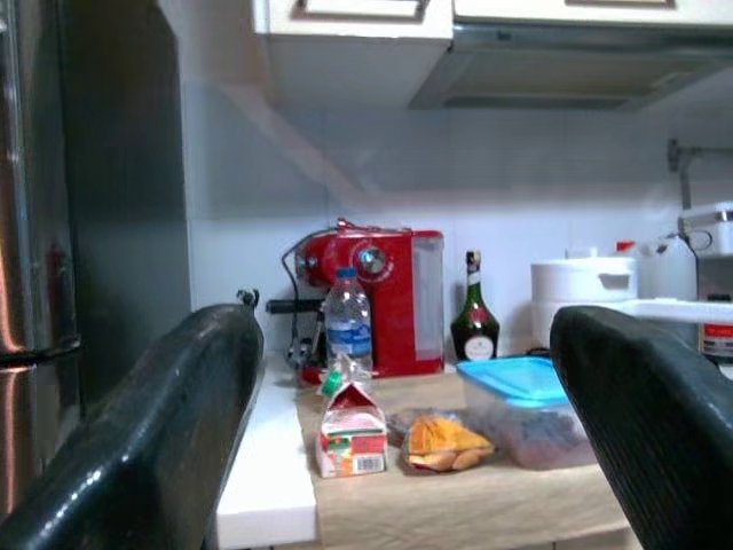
Q: What is the distance between the camera and the carton?
A: 18.4 in
